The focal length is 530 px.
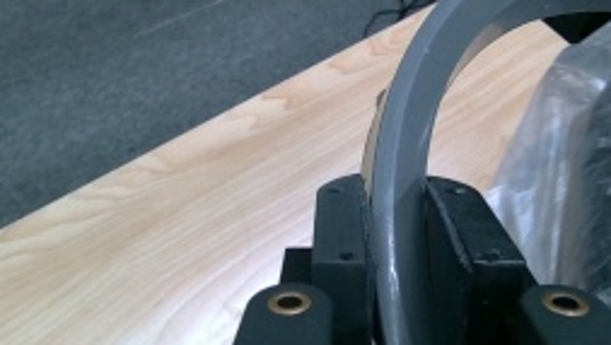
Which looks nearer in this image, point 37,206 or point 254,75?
point 37,206

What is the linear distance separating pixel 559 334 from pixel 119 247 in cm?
37.1

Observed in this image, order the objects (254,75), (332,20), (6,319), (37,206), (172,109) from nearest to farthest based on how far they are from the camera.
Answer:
(6,319), (37,206), (172,109), (254,75), (332,20)

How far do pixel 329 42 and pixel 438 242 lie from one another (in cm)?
142.3

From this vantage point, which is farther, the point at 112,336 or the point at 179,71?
the point at 179,71

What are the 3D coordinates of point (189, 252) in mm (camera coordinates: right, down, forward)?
(-86, 60, 397)

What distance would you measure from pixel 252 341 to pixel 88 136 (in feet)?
4.047

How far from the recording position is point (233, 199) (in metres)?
0.426

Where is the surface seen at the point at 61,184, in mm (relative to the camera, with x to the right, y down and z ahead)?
(-504, 26, 1129)

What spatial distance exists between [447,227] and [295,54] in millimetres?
1376

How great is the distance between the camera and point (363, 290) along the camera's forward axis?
76 mm

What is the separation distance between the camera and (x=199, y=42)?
1395 mm

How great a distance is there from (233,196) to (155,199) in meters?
0.059

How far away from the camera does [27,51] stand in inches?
51.34

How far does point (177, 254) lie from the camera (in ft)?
1.296

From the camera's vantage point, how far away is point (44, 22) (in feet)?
4.465

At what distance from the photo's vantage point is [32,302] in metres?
0.363

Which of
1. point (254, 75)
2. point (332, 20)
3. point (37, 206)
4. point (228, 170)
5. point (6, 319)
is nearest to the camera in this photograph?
point (6, 319)

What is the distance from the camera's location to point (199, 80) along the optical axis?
1.325 metres

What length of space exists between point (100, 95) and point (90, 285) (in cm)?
98.3

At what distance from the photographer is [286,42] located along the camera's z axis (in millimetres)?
1437

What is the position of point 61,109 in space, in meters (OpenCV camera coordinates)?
(-0.546, -0.140, 1.229)
